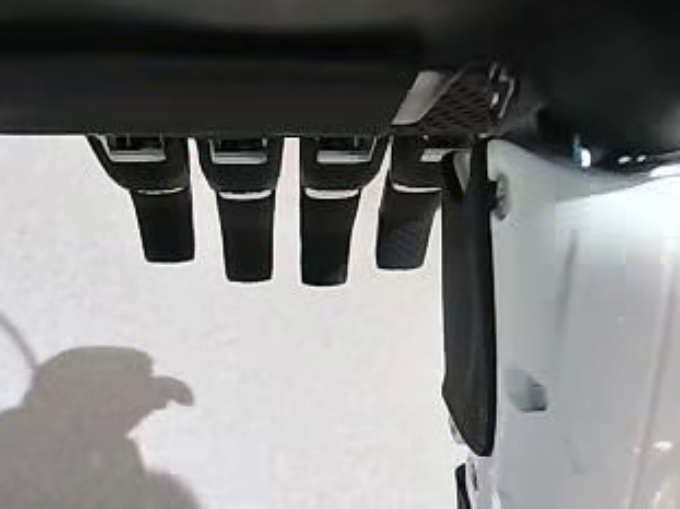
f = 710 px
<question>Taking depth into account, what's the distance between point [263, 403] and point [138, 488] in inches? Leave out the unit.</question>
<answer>5.1</answer>
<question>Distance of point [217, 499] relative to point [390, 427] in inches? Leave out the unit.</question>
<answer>7.1</answer>
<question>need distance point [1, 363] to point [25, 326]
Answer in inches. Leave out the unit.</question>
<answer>1.4</answer>
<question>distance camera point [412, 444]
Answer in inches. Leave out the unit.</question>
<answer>25.8</answer>
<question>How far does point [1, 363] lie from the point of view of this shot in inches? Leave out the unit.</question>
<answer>20.4</answer>
